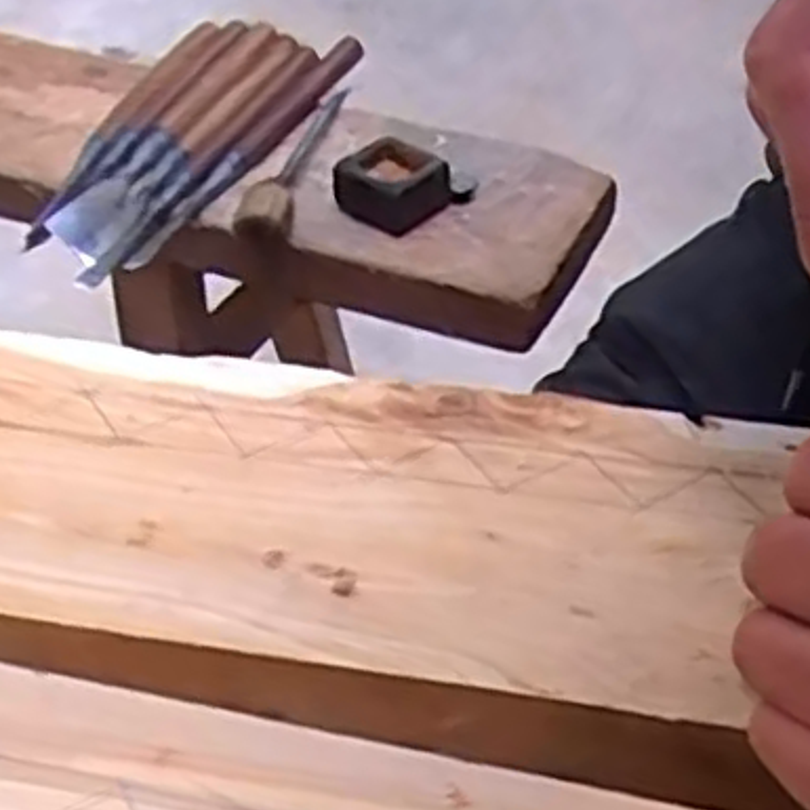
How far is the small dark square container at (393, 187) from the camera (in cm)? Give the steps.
Endpoints: (332, 186), (452, 186)
True size ~ 6.6 cm
Size in the image = 452 - 332 = 120 px
Focal length ~ 1180 px
Depth = focal length * true size / size in the image = 1180 * 6.6 / 120 = 64.9 cm
